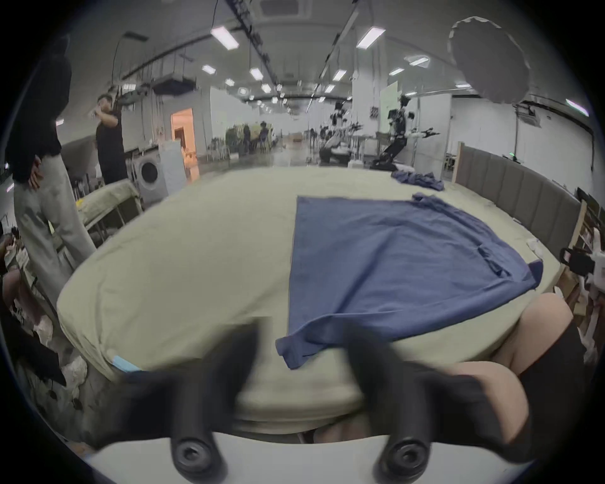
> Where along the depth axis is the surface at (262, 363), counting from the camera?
It's about 15.2 centimetres away.
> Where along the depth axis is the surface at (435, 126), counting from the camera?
It's about 212.1 centimetres away.
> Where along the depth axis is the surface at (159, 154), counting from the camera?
It's about 169.9 centimetres away.
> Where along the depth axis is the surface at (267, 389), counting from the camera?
It's about 12.9 centimetres away.
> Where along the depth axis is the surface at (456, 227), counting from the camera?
It's about 39.9 centimetres away.
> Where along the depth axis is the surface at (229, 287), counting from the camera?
It's about 23.9 centimetres away.
